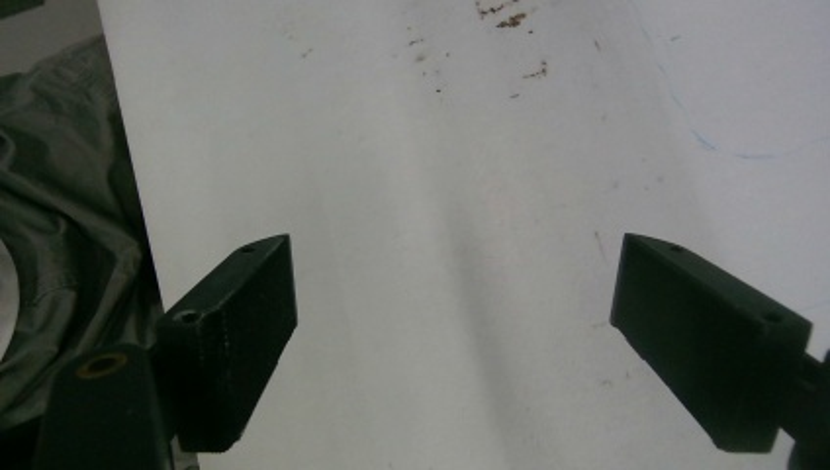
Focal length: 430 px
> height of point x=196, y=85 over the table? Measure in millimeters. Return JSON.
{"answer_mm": 0}
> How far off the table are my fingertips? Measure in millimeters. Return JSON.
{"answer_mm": 107}
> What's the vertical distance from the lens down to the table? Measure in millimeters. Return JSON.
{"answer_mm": 219}
